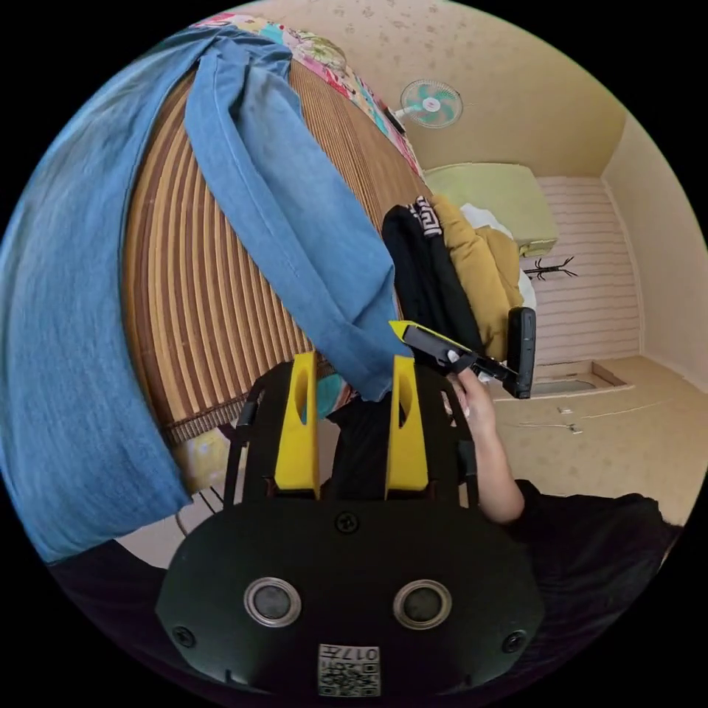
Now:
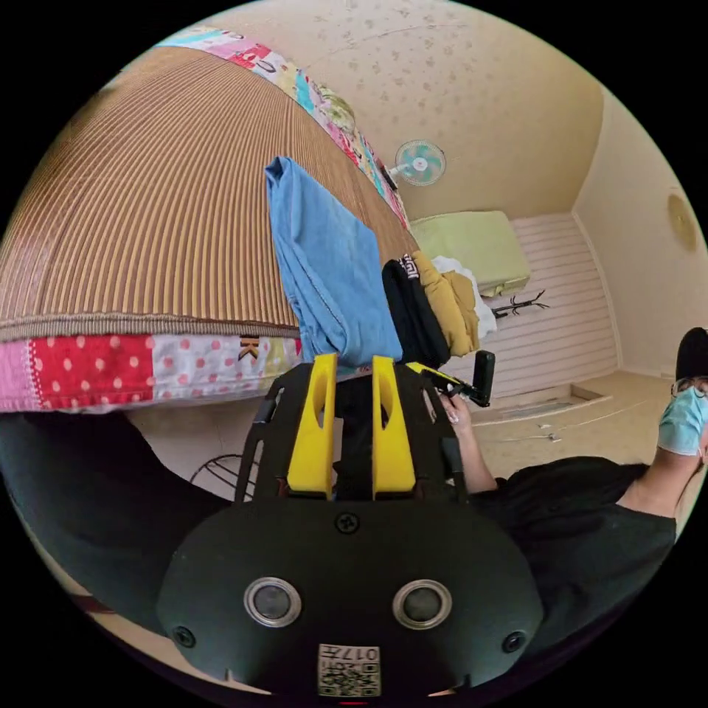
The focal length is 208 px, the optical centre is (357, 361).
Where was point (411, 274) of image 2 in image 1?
[429, 229]
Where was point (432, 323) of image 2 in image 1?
[460, 305]
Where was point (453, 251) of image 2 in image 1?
[473, 205]
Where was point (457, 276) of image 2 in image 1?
[495, 234]
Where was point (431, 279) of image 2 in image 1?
[463, 238]
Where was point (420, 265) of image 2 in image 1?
[443, 215]
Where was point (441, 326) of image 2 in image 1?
[472, 309]
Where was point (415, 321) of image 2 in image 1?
[435, 300]
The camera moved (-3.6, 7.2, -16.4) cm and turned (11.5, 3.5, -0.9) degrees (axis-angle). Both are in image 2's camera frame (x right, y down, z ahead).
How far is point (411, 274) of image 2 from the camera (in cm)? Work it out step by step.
Same point in image 1: (429, 229)
Lens distortion: too large to triangulate
Depth ≈ 50.2 cm
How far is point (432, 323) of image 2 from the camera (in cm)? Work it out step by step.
Same point in image 1: (460, 305)
Lens distortion: too large to triangulate
Depth ≈ 51.0 cm
